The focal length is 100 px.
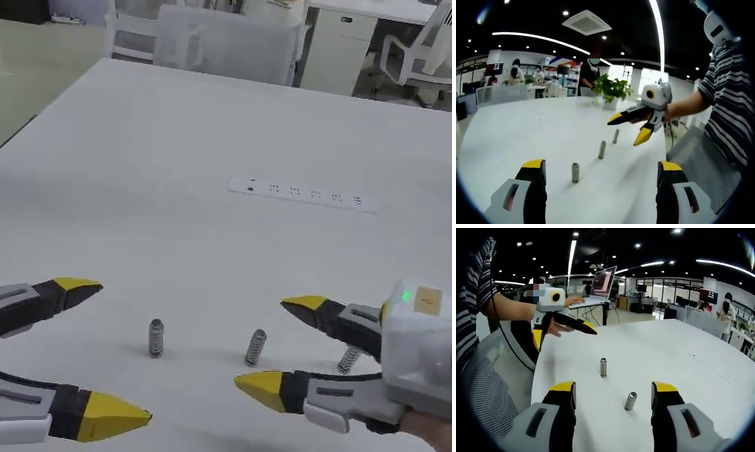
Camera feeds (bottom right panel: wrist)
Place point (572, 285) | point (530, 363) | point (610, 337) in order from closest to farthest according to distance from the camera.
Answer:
1. point (530, 363)
2. point (610, 337)
3. point (572, 285)

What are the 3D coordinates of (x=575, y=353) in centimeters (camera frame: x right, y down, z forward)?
(-11.4, 5.0, 37.2)

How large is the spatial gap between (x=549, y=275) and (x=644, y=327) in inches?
242.28

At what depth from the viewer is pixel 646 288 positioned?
440.5cm

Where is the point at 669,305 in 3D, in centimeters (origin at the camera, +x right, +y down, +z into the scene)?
(309.3, -168.7, 408.2)

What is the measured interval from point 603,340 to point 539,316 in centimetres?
30.8

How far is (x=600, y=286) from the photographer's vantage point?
27.59 inches

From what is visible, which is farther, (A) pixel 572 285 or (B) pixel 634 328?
(A) pixel 572 285

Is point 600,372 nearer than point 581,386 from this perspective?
No

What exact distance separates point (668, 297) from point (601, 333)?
5.628 metres

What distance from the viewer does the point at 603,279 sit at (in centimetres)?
67.6

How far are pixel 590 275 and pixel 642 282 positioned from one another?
309.2 centimetres

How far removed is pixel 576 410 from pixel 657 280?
252.67 inches

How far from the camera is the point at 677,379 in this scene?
0.752ft

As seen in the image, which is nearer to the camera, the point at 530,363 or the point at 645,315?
the point at 530,363

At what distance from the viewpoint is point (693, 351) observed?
35.9 centimetres

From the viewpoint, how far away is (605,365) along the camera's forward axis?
249mm

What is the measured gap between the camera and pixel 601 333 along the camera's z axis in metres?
0.542

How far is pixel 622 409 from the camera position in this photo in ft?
0.571

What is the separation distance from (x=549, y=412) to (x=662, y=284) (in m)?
6.210

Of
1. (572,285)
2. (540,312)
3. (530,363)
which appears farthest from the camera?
(572,285)

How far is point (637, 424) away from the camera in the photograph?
0.138 meters

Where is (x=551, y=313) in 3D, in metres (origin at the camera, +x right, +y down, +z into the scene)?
(-0.136, -0.066, 0.230)
